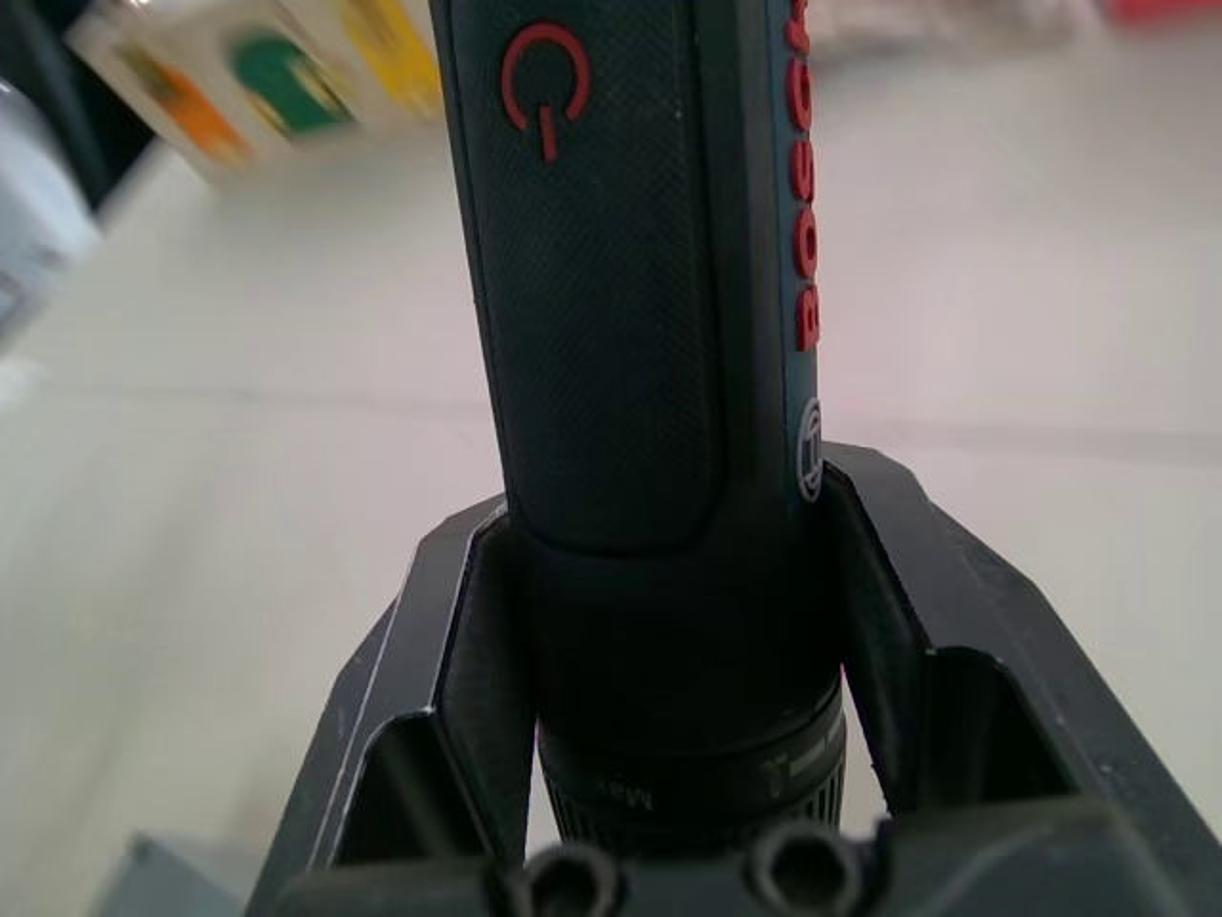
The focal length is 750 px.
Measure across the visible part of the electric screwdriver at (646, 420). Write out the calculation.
Actual size ~ 3.1 cm
Endpoints: (497, 433), (819, 405)
Size in the image = sqrt((819 - 497)**2 + (433 - 405)**2) = 323 px
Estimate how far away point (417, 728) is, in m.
0.059
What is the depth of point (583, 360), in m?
0.065
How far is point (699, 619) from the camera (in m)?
0.071
